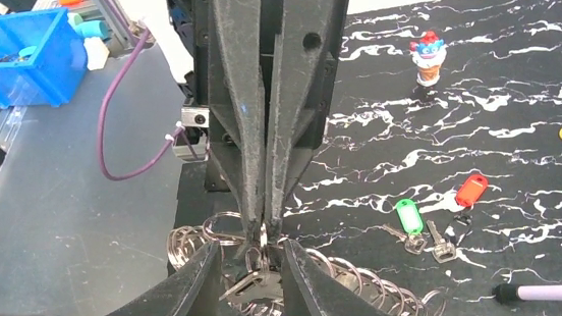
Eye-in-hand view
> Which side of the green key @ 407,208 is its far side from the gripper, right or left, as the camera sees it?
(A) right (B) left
A
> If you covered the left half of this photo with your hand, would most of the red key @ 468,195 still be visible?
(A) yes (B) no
A
